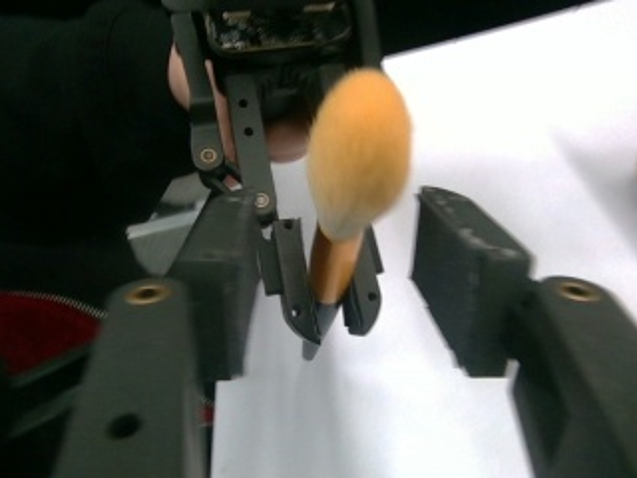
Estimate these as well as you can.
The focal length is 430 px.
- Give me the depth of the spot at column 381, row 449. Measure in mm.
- 215 mm
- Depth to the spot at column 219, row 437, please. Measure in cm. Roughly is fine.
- 24 cm
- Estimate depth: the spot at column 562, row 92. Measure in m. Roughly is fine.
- 0.36 m
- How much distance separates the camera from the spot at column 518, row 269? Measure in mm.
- 77 mm
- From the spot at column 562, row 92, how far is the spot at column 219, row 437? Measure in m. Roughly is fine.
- 0.37 m
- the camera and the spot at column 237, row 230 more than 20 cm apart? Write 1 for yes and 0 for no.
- 0
